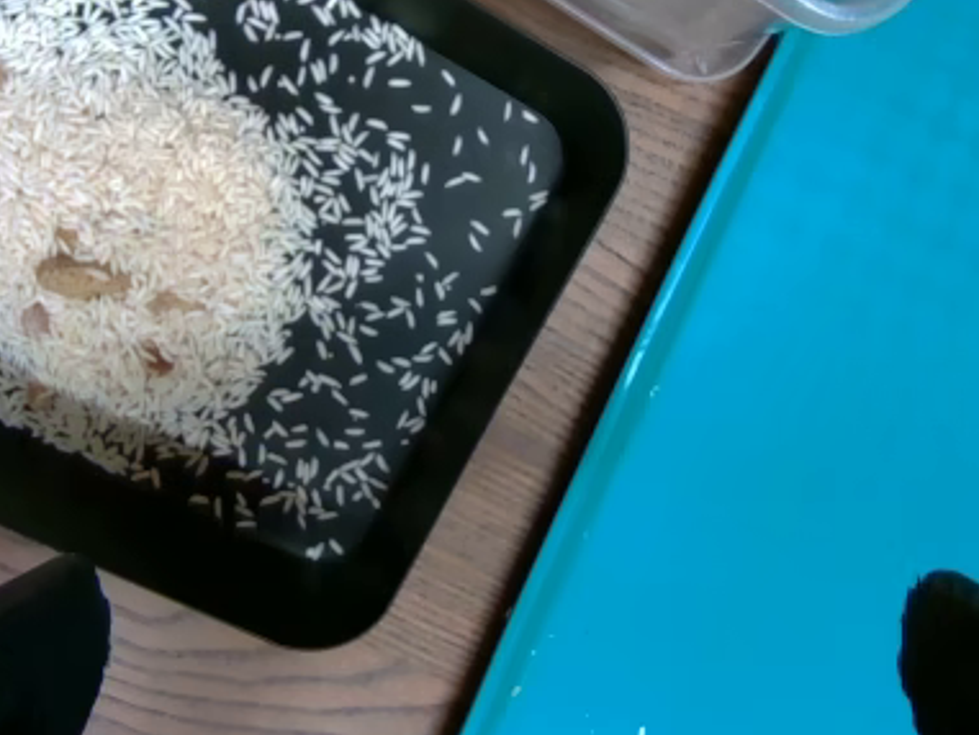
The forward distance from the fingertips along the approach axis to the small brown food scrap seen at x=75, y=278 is 15.9 centimeters.
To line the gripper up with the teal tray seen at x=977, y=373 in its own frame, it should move 17.0 centimeters to the right and 8.2 centimeters down.
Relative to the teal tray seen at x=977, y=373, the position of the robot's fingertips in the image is lower.
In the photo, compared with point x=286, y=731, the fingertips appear higher.
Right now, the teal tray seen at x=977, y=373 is 26.8 centimeters from the gripper tips.
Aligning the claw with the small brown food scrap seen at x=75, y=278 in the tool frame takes 13.1 centimeters to the left and 3.1 centimeters down.
